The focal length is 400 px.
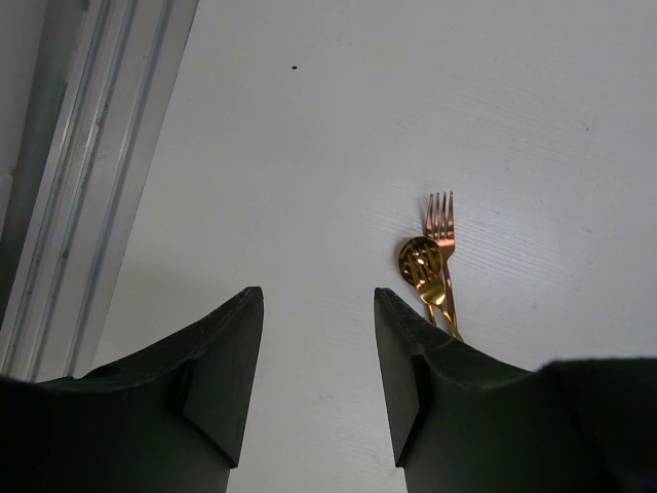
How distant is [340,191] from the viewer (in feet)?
1.167

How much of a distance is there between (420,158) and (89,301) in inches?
12.70

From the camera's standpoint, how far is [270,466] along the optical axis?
355 mm

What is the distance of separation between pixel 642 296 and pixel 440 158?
23.5cm

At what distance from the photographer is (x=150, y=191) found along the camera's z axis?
1.129ft

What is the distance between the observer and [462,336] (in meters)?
0.366

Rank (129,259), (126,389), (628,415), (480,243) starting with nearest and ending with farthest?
(628,415), (126,389), (129,259), (480,243)

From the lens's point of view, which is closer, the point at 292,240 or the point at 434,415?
the point at 434,415

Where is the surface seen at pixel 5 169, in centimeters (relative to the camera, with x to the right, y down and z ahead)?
(-30.4, -7.7, 37.1)

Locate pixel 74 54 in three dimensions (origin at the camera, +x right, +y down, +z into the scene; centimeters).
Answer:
(-23.2, -17.8, 35.9)

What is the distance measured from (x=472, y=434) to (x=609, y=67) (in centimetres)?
44.6

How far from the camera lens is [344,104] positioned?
1.164ft

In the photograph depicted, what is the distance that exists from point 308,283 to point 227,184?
112mm

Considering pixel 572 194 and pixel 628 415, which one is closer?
pixel 628 415

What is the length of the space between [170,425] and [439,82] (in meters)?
0.367

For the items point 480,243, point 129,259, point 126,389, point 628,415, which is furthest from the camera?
point 480,243

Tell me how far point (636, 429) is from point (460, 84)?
0.382 meters

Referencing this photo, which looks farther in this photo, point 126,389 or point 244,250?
point 244,250

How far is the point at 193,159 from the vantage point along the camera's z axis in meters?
0.346

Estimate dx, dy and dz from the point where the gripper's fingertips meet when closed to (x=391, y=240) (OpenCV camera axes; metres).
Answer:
(0.060, -0.026, 0.210)

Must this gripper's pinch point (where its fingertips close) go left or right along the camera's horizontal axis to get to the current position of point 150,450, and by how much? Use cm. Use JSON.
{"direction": "left", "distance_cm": 2.3}

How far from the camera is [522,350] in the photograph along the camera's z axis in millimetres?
371

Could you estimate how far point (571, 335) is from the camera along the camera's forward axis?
0.374 meters

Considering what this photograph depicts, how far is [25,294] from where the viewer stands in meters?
0.360

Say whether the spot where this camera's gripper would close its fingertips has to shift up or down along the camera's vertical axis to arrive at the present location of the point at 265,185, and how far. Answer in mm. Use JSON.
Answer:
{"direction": "up", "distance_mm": 75}

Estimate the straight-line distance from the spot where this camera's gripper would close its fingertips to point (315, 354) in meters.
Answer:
0.220

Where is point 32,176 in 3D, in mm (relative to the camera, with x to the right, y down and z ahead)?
(-287, -73, 381)
